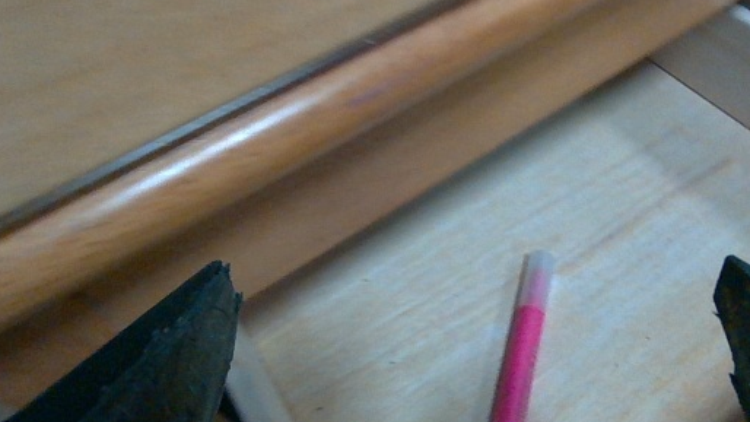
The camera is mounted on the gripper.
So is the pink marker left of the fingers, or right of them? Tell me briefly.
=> The pink marker lies to the gripper's right.
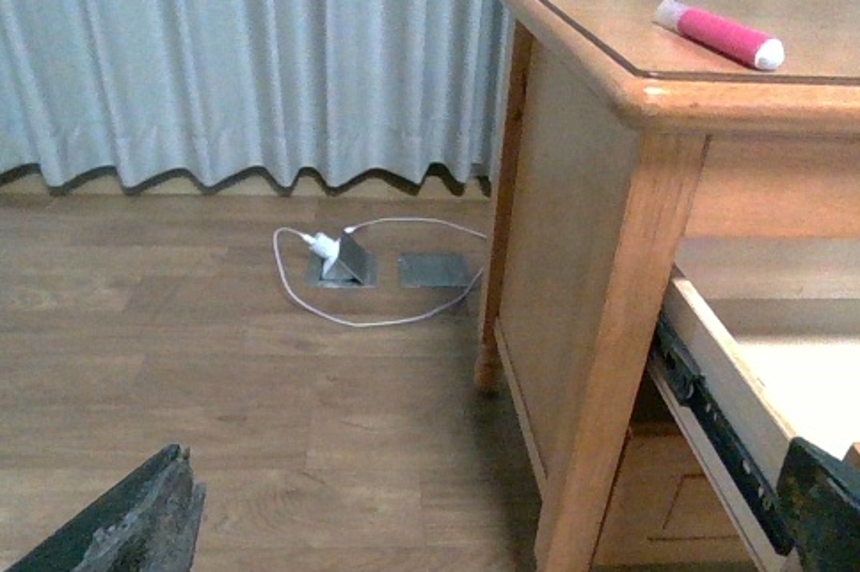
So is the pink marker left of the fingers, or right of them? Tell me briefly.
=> The pink marker lies to the gripper's right.
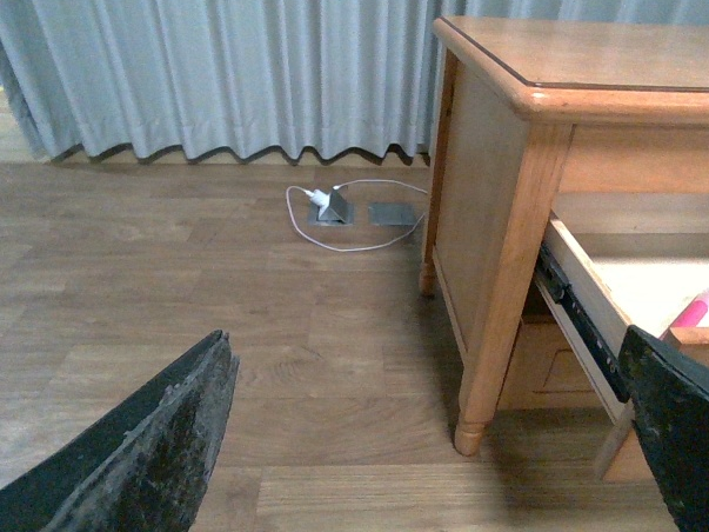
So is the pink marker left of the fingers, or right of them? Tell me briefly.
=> The pink marker lies to the gripper's right.
